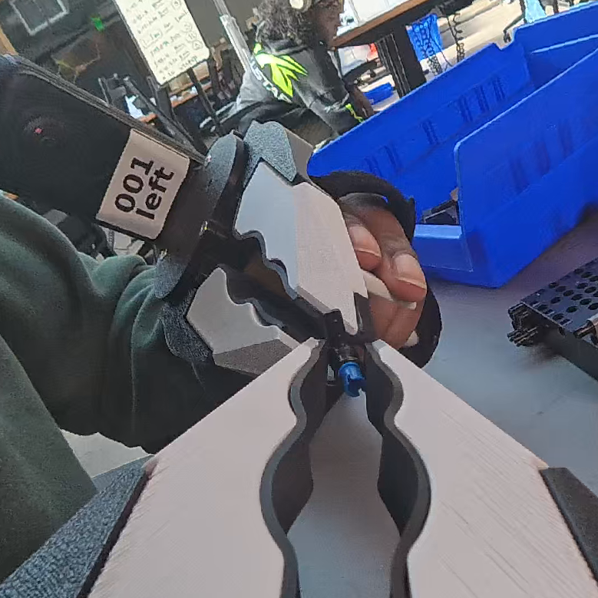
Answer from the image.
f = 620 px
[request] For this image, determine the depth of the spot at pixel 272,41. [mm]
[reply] ~2930 millimeters
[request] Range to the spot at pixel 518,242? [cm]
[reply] ~41.6 centimeters
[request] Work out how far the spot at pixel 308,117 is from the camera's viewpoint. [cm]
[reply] ~281.2 centimeters
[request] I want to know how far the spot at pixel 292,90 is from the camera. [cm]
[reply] ~285.1 centimeters
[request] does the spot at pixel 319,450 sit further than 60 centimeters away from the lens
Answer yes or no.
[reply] No
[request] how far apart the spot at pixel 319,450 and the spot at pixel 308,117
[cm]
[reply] ~259.8 centimeters
